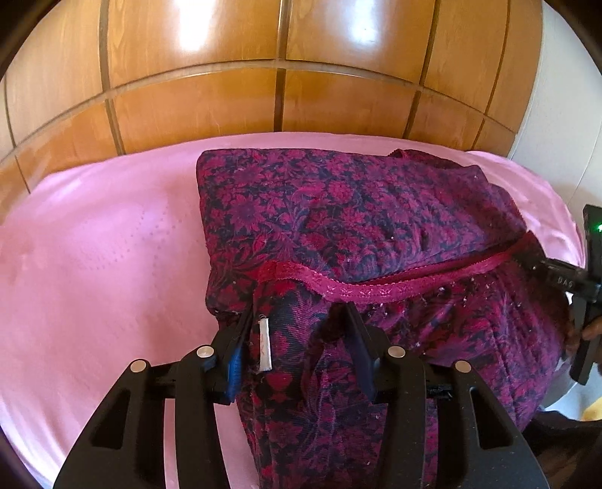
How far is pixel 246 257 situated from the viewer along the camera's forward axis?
0.14 meters

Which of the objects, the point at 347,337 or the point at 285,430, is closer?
the point at 285,430

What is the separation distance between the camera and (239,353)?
0.08m

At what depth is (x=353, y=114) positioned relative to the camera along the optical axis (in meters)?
0.50

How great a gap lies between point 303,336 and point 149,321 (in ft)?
0.45

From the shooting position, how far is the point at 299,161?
22.1cm

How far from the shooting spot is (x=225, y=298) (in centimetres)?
13.3

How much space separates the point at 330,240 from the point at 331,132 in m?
0.48

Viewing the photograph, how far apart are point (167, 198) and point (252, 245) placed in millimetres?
182

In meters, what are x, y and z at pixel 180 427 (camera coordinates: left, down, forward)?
(0.032, 0.047, 0.042)

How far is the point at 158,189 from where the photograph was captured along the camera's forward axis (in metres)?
0.27

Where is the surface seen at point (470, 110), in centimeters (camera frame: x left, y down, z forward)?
(-61.2, -51.0, 55.1)

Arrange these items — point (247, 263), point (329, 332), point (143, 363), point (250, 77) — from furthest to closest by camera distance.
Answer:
point (250, 77)
point (247, 263)
point (329, 332)
point (143, 363)

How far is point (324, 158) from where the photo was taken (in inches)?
9.20

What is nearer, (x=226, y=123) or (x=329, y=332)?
(x=329, y=332)

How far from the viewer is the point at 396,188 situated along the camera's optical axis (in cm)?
20.9

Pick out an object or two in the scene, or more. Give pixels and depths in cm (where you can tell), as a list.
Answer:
- wooden panel wall [263,94]: 41.5 cm
- folded floral garment [338,225]
- white label [265,344]: 9.1 cm
- pink sheet [94,244]

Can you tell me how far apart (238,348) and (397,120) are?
0.68 m
